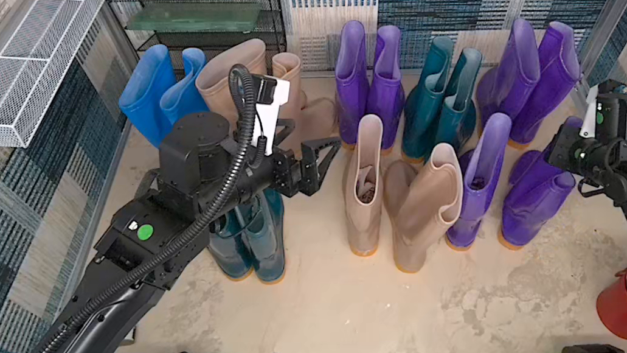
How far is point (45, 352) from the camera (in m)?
0.394
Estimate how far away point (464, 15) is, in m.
1.148
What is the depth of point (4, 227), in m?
0.771
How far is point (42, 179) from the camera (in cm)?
86.3
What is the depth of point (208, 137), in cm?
45.8
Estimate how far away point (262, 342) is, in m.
0.816
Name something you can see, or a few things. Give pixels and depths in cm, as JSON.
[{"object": "teal boot at back", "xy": [422, 103], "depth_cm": 86.5}, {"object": "blue rain boot standing", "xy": [149, 82], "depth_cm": 84.2}, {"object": "white wire mesh basket", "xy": [7, 106], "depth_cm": 72.0}]
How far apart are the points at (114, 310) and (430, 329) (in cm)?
59.8
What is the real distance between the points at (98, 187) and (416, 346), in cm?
77.4
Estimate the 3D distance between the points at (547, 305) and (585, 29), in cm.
69.8
